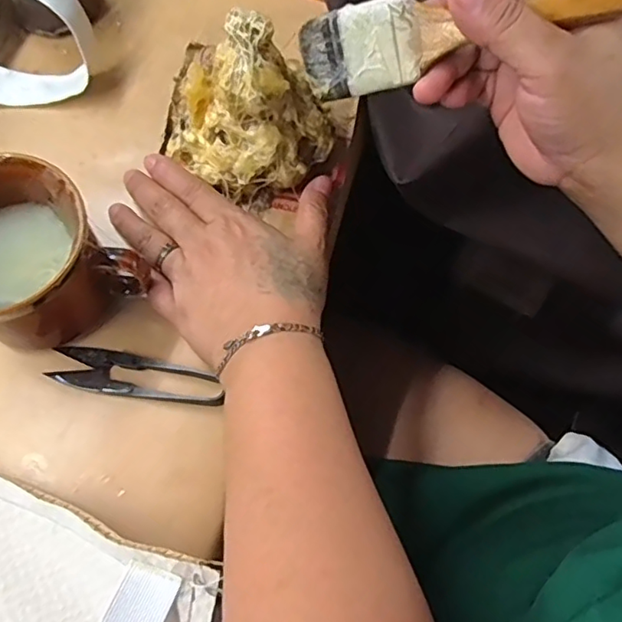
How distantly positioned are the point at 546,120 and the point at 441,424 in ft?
0.77

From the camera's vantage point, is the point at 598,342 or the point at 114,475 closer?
the point at 114,475

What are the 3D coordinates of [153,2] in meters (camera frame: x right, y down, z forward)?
(-0.112, -0.218, 0.418)

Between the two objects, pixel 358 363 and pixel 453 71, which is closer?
pixel 453 71

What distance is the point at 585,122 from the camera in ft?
0.79

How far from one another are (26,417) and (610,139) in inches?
12.16

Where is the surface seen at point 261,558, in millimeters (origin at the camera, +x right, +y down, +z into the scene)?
(-18, 90, 199)

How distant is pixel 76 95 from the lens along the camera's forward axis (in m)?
0.38

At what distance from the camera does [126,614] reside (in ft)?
0.77

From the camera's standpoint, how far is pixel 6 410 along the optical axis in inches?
11.69

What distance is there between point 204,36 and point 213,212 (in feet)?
0.53

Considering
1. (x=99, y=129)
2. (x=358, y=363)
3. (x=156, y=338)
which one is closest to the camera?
(x=156, y=338)

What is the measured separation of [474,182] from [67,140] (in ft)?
0.85

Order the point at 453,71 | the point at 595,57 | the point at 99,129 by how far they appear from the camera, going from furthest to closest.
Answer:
the point at 99,129, the point at 453,71, the point at 595,57

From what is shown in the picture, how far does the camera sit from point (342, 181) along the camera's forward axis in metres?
0.36

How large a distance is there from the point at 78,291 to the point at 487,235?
0.27 meters

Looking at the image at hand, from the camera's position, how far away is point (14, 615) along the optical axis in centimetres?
25.2

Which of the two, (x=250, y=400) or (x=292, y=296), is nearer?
(x=250, y=400)

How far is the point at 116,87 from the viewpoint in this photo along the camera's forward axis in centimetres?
38.8

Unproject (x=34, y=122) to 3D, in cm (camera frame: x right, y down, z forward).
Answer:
(-17.8, -12.0, 37.1)

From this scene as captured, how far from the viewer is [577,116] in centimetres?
23.9

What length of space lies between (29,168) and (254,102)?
4.67 inches

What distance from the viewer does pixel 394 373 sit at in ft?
1.59
